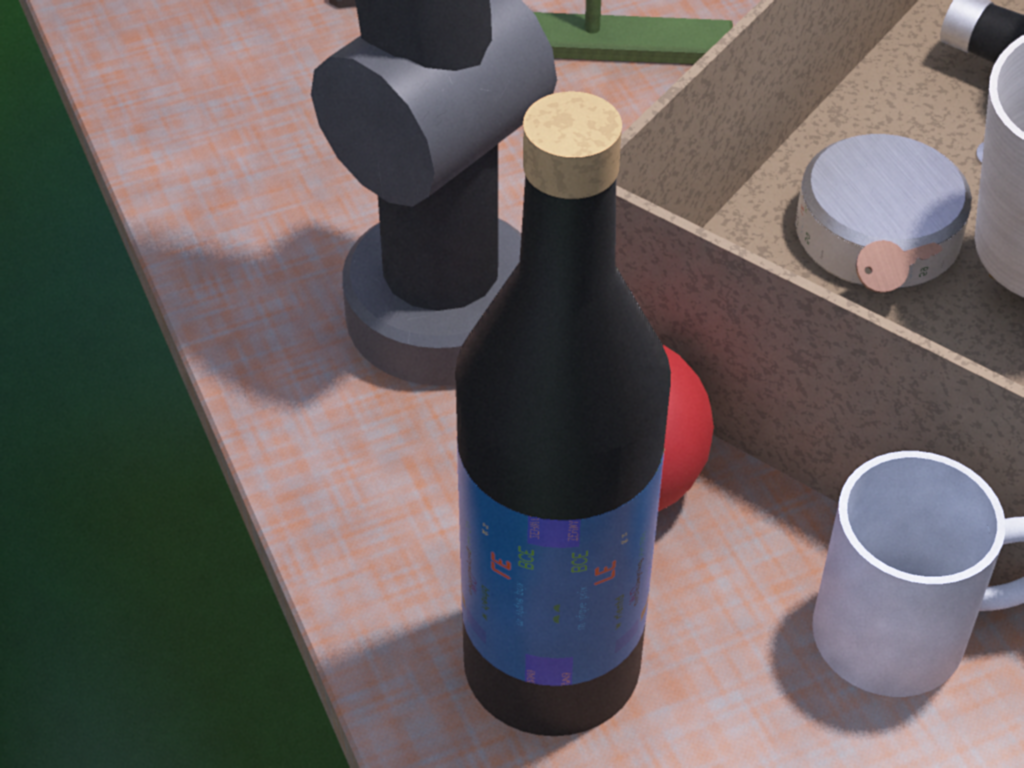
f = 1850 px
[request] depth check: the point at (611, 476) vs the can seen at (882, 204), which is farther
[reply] The can seen at (882, 204) is further away.
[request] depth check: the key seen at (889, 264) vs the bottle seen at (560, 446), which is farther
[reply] The key is further away.
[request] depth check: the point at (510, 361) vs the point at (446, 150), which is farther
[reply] The point at (446, 150) is further away.
